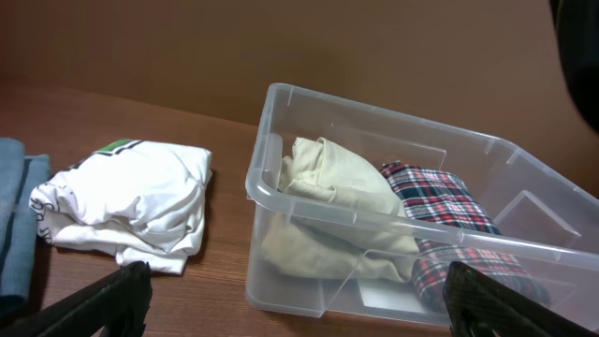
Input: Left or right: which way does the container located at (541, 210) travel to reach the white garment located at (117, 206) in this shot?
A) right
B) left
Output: B)
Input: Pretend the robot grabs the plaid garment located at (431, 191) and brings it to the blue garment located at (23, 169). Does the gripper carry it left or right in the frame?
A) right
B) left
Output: B)
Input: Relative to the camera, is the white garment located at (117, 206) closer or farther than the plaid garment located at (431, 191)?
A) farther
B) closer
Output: B)
